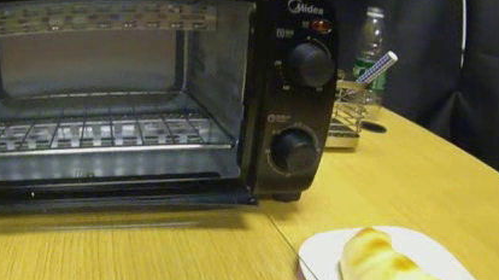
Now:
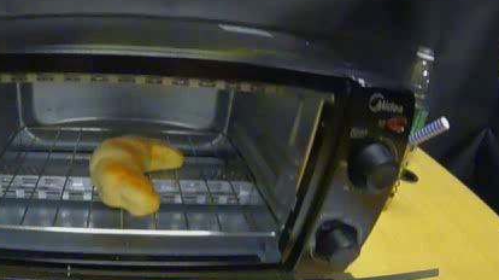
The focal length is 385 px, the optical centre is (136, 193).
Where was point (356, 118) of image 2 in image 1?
[278, 20]
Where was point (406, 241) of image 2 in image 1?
[377, 173]
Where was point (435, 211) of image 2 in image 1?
[405, 152]
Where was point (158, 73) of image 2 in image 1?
out of view
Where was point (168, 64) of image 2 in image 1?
out of view
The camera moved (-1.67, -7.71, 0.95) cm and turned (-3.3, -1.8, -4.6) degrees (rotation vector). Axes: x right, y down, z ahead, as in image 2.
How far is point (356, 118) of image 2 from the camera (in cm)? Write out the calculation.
Same point in image 1: (278, 20)
Lens distortion: too large to triangulate
Estimated depth ~ 18.3 cm
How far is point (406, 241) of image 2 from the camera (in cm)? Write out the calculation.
Same point in image 1: (377, 173)
Lens distortion: too large to triangulate
Estimated depth ~ 31.6 cm
